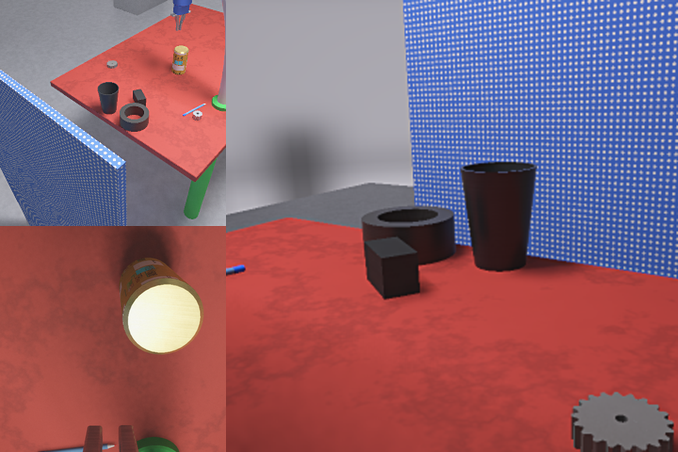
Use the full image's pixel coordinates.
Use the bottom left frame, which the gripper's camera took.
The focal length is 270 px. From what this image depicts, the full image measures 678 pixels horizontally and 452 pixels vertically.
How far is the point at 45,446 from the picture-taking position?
0.437 m

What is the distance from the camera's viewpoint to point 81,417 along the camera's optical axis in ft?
1.357

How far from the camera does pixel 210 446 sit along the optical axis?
1.442ft

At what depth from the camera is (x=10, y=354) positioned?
1.210ft

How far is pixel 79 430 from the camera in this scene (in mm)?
423

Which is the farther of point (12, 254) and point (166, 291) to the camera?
point (12, 254)

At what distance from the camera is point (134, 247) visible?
0.313 metres

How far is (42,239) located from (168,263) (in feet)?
0.483

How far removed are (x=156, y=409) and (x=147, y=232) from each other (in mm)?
248

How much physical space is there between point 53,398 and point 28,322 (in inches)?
4.74

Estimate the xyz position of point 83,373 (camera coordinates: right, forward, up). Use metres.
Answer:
(-0.041, 0.382, -0.048)

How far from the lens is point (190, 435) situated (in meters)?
0.429

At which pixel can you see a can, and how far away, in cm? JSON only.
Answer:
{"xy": [158, 307], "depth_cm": 21.6}

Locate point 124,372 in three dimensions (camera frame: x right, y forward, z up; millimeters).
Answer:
(17, 381, -46)

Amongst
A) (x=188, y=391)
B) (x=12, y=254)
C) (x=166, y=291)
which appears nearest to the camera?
(x=166, y=291)

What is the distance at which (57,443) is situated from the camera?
0.434 metres

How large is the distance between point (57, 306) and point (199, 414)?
0.860 feet

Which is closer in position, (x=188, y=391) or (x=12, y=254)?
(x=12, y=254)

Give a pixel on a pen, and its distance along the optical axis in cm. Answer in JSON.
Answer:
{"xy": [79, 448], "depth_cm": 43.1}
